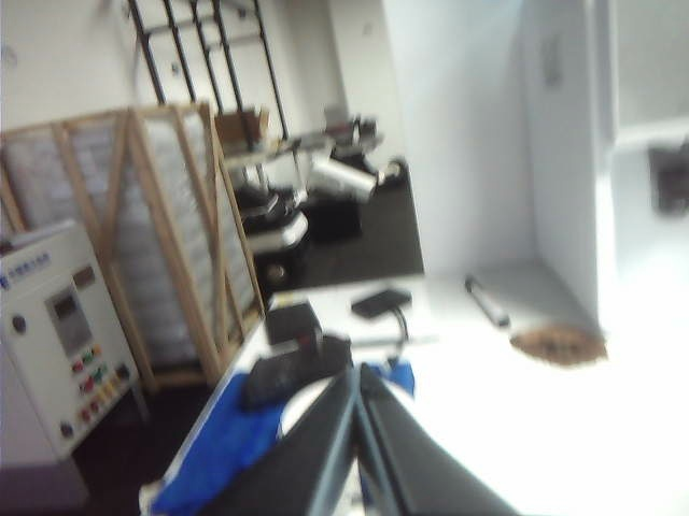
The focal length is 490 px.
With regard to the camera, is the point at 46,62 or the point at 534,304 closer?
the point at 534,304

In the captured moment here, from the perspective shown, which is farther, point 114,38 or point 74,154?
point 114,38

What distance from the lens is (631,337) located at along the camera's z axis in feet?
1.663

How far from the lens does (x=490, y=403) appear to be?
47.2 cm

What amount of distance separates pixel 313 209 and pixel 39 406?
7.612ft

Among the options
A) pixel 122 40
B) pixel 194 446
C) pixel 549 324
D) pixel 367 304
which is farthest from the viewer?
pixel 122 40

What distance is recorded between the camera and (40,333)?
5.313 feet

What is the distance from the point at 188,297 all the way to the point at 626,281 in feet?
6.533

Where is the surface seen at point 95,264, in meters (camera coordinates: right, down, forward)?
(-1.033, 0.022, 1.964)

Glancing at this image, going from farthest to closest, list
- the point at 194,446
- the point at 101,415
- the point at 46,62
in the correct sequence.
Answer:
the point at 46,62
the point at 101,415
the point at 194,446

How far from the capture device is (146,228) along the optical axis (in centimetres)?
207.9

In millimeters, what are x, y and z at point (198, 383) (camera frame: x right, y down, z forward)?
(-746, 596, 2356)

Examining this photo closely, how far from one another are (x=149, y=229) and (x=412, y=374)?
184.4 centimetres

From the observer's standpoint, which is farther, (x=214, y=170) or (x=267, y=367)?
(x=214, y=170)

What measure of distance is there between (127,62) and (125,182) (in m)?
1.364

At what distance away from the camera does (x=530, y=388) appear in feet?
1.578

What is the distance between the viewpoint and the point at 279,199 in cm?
356.7

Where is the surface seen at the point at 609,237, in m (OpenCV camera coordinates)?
(0.249, -0.022, 0.478)

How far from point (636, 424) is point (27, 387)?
1.737 meters

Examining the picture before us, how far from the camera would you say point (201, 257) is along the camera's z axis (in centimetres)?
230.6

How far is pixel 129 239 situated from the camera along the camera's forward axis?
6.932ft

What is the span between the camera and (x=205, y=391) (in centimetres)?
225.8

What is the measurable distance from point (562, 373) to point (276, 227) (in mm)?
3098
